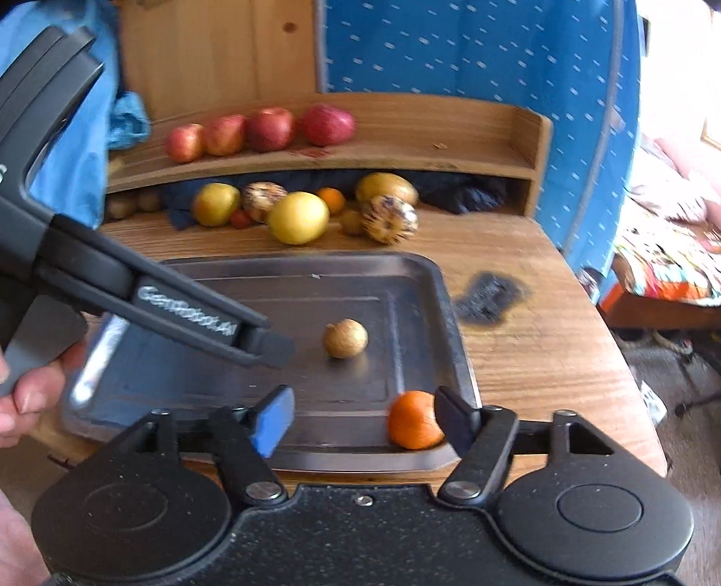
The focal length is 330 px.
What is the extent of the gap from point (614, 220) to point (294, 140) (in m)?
0.508

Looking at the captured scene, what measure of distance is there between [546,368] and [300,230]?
10.01 inches

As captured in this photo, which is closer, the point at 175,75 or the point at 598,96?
the point at 598,96

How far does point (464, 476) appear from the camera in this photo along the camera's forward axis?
59 mm

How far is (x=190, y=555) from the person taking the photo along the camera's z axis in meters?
0.034

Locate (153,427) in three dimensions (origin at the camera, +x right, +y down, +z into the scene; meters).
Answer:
(-0.057, 0.036, 0.075)

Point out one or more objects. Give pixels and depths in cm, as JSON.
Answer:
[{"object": "wooden table", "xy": [541, 352], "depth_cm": 23.0}, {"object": "wooden shelf", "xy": [450, 157], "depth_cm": 39.3}, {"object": "tray", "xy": [446, 297], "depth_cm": 26.3}]

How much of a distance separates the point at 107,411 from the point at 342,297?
0.216 m

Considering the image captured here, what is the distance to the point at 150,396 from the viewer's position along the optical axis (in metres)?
0.206

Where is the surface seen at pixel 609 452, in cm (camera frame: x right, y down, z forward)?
(6.2, 3.9, 6.1)

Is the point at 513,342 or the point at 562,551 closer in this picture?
the point at 562,551

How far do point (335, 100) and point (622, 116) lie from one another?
425 mm

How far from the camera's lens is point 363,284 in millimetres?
299

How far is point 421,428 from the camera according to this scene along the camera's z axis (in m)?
0.167

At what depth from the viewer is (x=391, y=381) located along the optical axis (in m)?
0.218

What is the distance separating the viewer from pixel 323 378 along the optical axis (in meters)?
0.222

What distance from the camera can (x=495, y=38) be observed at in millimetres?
351

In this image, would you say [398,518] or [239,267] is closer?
[398,518]
